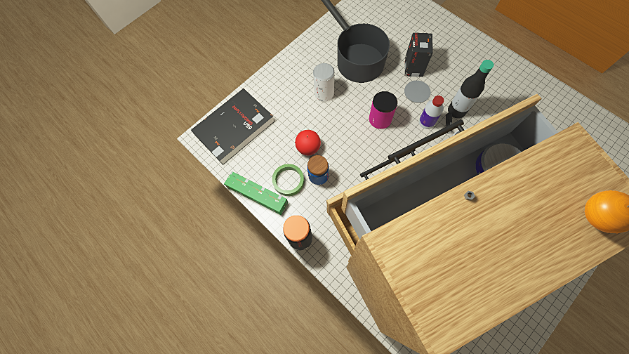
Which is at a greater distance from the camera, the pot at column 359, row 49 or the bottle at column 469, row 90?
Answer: pot
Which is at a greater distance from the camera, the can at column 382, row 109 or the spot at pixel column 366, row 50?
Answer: spot at pixel column 366, row 50
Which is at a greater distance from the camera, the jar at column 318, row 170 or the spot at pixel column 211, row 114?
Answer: spot at pixel column 211, row 114
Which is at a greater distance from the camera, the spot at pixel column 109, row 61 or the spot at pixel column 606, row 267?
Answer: spot at pixel column 109, row 61
